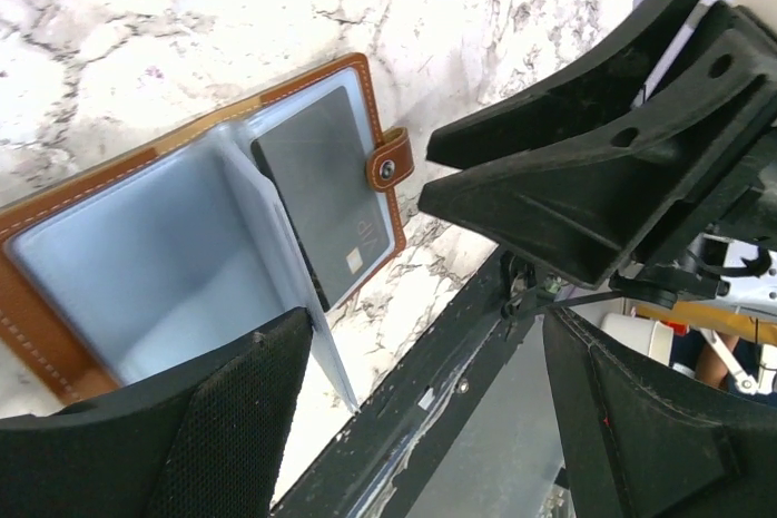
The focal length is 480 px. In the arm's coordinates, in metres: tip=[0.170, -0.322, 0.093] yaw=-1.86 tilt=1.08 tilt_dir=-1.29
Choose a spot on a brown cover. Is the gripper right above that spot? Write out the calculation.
Brown cover: at (13, 311)
Where the gripper would land: (272, 268)
Gap right in the picture ≈ -0.075 m
Gap up in the picture ≈ 0.014 m (measured in the arm's xy plane; from this camera angle, the point appears below the landing spot)
Picture right, in the arm's axes = (cos(yaw), sin(yaw)) = (cos(-1.86), sin(-1.86)) = (-0.285, -0.958)
Picture up, in the arm's axes = (-sin(yaw), cos(yaw)) = (0.958, -0.285)
Move = gap right × picture right + gap up × picture up = -0.075 × (-0.285, -0.958) + 0.014 × (0.958, -0.285) = (0.035, 0.068) m
Goal = tip + move = (0.170, -0.322) + (0.035, 0.068) = (0.205, -0.254) m
Distance to move = √(0.035² + 0.068²) = 0.076 m
Lined up (within 0.02 m)? 0.076 ≥ 0.02, so no
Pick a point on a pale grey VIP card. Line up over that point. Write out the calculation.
Pale grey VIP card: at (308, 155)
Where the gripper would land: (272, 268)
Gap right in the picture ≈ 0.023 m
Gap up in the picture ≈ 0.040 m
Picture right, in the arm's axes = (cos(yaw), sin(yaw)) = (cos(-1.86), sin(-1.86)) = (-0.285, -0.958)
Picture up, in the arm's axes = (-sin(yaw), cos(yaw)) = (0.958, -0.285)
Move = gap right × picture right + gap up × picture up = 0.023 × (-0.285, -0.958) + 0.040 × (0.958, -0.285) = (0.032, -0.033) m
Goal = tip + move = (0.170, -0.322) + (0.032, -0.033) = (0.202, -0.355) m
Distance to move = √(0.032² + (-0.033)²) = 0.046 m
Lined up before the move (within 0.02 m)? 0.046 ≥ 0.02, so no
